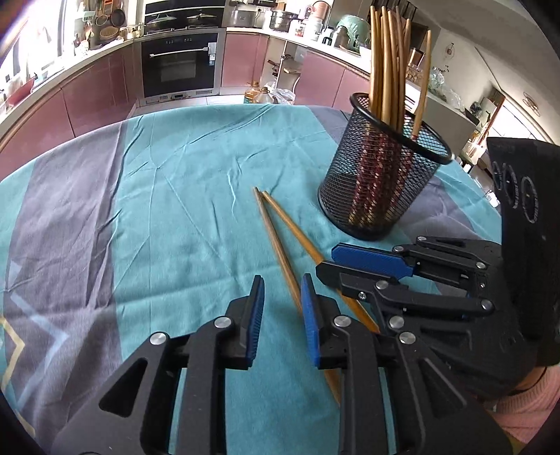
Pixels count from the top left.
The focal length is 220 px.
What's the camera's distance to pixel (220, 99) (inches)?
roughly 74.4 in
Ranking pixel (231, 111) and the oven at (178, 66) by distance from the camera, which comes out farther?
the oven at (178, 66)
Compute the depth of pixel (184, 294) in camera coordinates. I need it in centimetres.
roughly 11.5 cm
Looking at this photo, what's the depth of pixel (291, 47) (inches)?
roughly 45.5 in
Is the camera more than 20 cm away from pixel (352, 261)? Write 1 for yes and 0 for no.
0
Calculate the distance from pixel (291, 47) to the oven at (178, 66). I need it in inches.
roughly 46.1 in
